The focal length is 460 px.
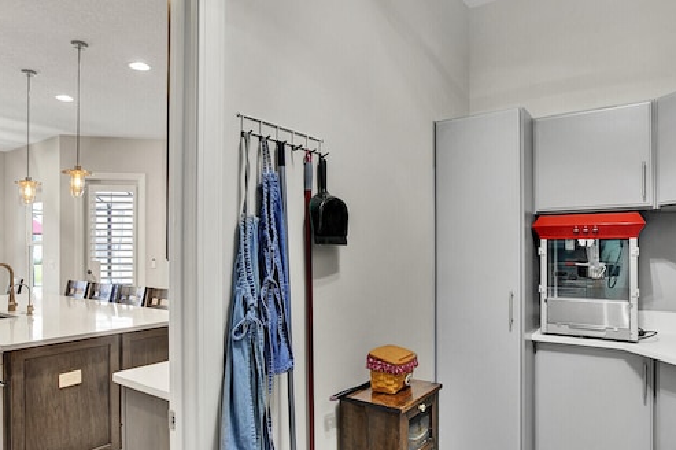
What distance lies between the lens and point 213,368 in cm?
137

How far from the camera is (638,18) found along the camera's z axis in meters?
2.81

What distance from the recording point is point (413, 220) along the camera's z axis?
254 cm

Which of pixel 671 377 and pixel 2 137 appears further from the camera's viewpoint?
pixel 2 137

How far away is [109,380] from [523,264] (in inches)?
108

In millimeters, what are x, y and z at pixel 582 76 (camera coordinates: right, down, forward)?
(1573, -954, 2988)

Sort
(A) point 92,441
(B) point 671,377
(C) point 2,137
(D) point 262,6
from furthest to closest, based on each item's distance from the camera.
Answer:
(C) point 2,137
(A) point 92,441
(B) point 671,377
(D) point 262,6

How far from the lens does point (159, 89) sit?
4804 millimetres

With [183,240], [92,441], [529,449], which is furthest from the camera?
[92,441]

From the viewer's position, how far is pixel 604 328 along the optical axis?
94.7 inches

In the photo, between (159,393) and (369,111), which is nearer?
(159,393)

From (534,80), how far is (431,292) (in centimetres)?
164

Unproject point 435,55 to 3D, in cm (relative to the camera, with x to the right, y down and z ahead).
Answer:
(59, -102, 285)

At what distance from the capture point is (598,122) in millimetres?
2536

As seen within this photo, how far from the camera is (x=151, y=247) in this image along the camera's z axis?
688cm

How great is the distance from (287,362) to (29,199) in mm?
4951

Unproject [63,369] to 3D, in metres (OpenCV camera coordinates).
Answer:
(-1.71, 0.91, 2.92)

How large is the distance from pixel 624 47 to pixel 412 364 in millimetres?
2404

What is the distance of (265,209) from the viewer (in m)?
1.54

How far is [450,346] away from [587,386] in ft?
2.45

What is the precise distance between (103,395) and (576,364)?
295 centimetres

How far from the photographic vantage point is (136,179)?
6.87 meters
